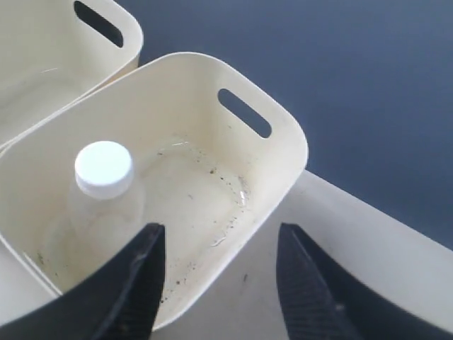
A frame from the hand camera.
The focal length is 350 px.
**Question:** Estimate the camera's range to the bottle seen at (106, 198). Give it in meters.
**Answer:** Looks like 0.261 meters.

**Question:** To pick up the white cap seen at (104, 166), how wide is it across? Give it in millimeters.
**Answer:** Something like 39 millimeters.

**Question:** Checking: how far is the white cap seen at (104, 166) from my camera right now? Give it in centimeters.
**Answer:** I'd say 25.3 centimeters.

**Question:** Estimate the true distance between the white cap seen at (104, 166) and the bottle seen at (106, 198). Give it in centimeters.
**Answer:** My estimate is 2.6 centimeters.

